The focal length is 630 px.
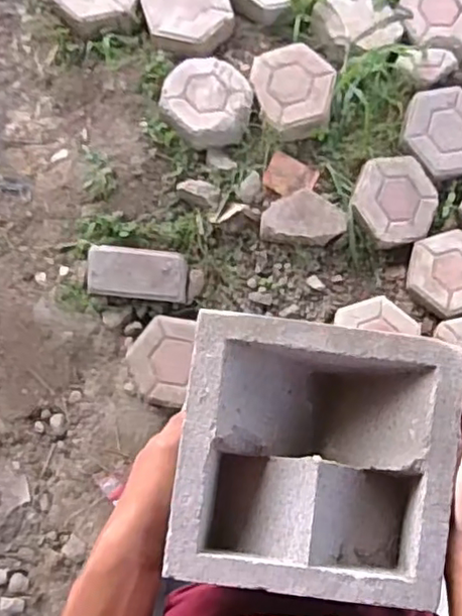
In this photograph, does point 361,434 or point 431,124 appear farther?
point 431,124

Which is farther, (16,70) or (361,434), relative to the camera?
(16,70)

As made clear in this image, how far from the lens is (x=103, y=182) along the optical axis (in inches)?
62.19

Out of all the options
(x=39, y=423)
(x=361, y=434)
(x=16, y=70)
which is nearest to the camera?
(x=361, y=434)

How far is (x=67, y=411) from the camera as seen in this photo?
1.48 metres

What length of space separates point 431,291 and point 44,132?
97.7 centimetres

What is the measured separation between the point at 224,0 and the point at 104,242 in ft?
2.13

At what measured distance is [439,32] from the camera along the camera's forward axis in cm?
165.8

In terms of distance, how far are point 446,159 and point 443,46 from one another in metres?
0.29

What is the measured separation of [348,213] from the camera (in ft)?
5.01

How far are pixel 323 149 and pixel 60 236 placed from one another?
2.075ft

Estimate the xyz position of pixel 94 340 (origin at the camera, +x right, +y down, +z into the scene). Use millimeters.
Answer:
(-300, 90, 1503)

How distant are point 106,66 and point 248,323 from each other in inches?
54.30

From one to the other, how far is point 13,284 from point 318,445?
46.31 inches

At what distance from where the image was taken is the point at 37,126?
1.68 m

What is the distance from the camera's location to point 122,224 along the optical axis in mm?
1545

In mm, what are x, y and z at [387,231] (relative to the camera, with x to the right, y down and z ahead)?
(380, -169, 1529)

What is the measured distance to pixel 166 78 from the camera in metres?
1.63

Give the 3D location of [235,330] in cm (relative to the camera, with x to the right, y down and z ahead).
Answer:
(0.6, 2.0, 47.1)

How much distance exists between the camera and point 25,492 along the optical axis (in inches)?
56.73

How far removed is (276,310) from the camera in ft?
4.96

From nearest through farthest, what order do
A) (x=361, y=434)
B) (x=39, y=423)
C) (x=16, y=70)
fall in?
(x=361, y=434) < (x=39, y=423) < (x=16, y=70)
